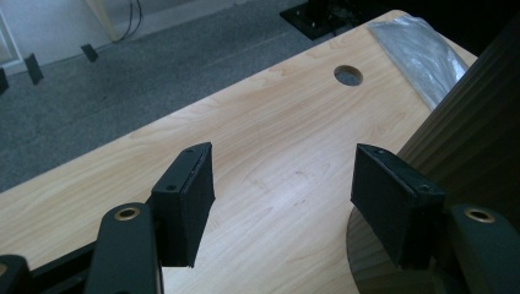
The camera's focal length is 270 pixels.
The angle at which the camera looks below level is 58°.
